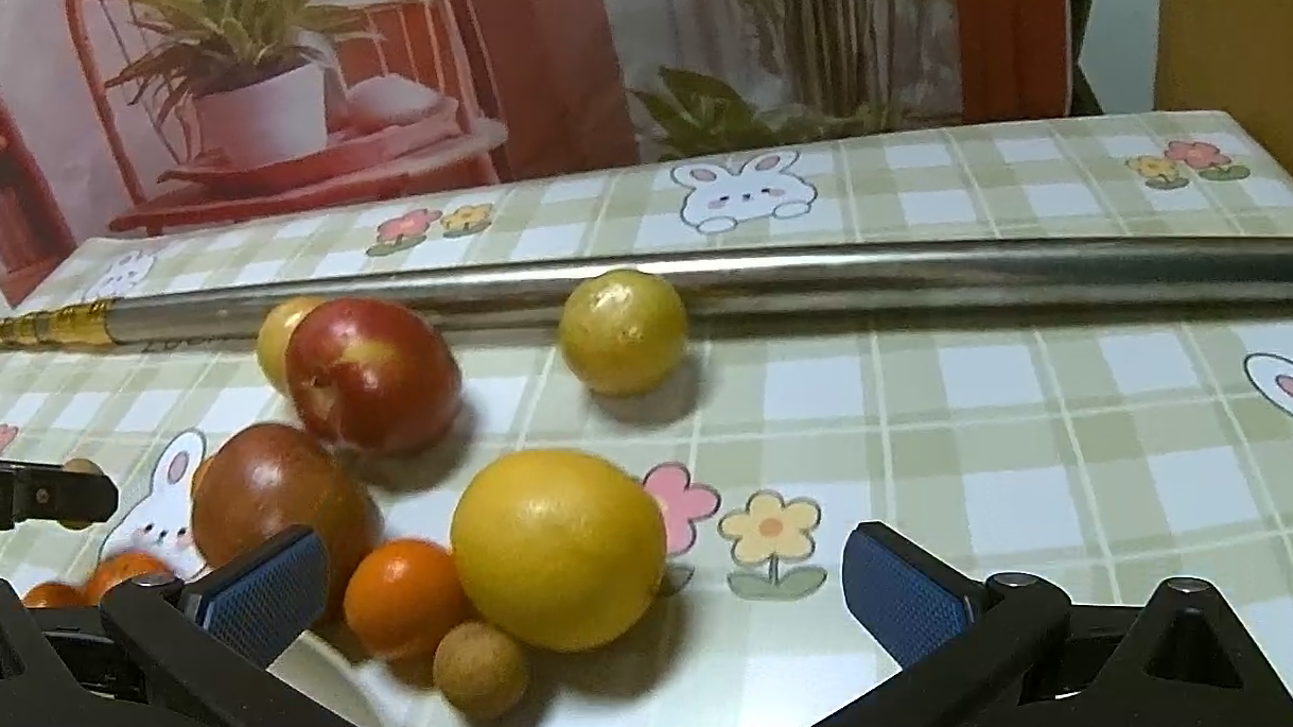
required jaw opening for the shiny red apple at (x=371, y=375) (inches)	2.8
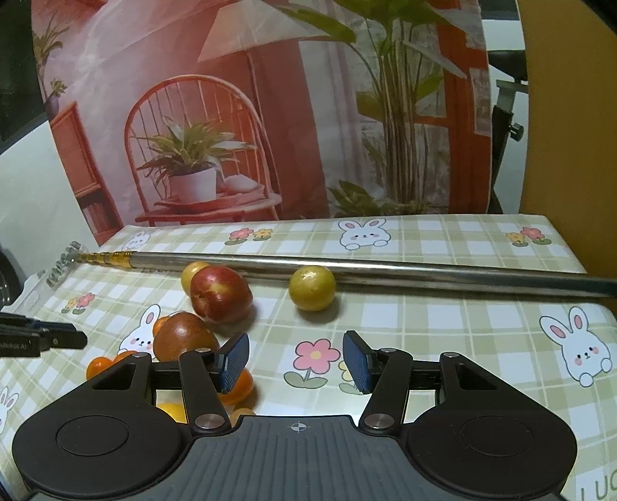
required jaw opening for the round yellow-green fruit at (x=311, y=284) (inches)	1.9
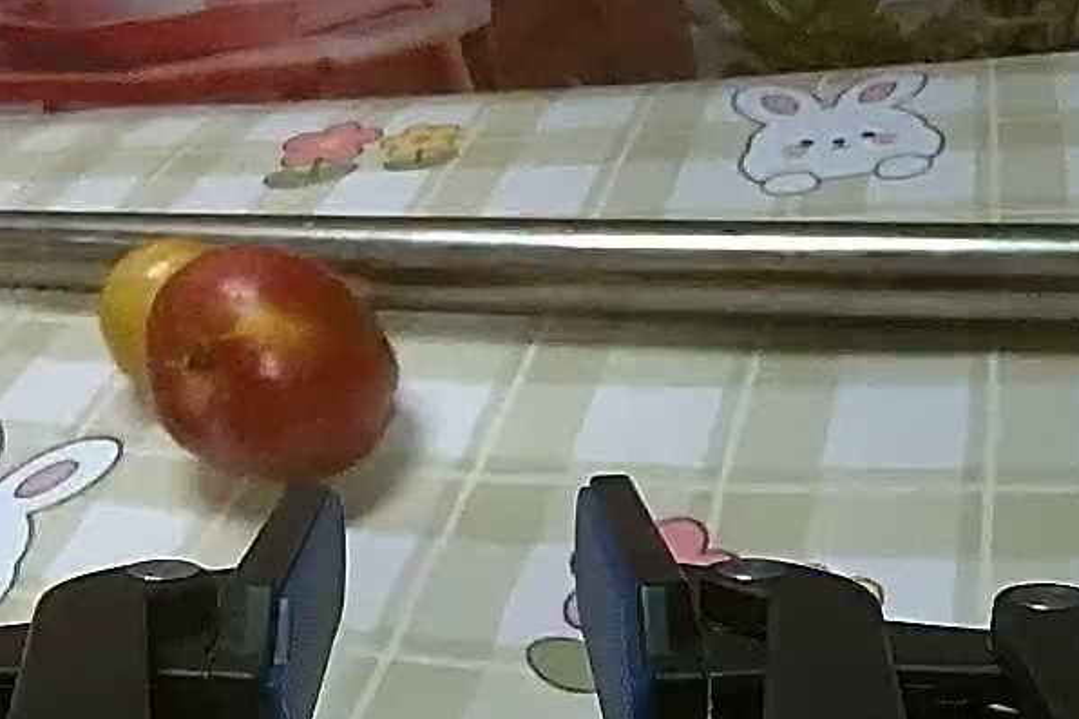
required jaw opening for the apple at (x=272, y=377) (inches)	2.7
